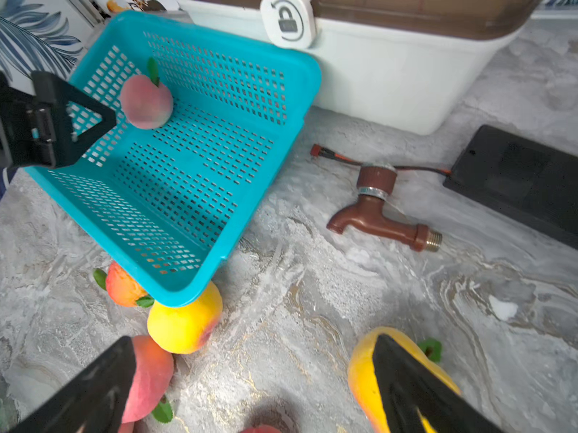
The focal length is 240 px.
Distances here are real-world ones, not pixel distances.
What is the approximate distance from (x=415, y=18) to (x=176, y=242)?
0.321 metres

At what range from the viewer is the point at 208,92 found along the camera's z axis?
36.3 cm

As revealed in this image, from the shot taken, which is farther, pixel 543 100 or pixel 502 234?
pixel 543 100

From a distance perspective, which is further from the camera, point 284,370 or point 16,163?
point 284,370

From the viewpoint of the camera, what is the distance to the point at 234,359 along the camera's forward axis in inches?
11.14

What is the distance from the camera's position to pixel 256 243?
0.313 meters

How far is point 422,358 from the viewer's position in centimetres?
20.5

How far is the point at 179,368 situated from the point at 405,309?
271 millimetres

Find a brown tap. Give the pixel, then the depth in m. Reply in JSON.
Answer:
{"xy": [382, 218], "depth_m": 0.275}

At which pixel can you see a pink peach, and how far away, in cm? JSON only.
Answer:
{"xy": [145, 101], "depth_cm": 34.0}

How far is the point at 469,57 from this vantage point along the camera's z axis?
196 mm

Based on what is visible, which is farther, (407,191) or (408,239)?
(407,191)

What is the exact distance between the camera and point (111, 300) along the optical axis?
12.93 inches

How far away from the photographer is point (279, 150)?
22.2 cm

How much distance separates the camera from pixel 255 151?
344 millimetres

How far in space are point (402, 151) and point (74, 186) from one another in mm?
428

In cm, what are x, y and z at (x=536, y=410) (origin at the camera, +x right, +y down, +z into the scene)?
(20.5, 15.2, 23.9)

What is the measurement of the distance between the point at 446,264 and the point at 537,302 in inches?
2.86

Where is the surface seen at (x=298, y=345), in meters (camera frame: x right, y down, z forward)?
(0.008, 0.134, 0.277)
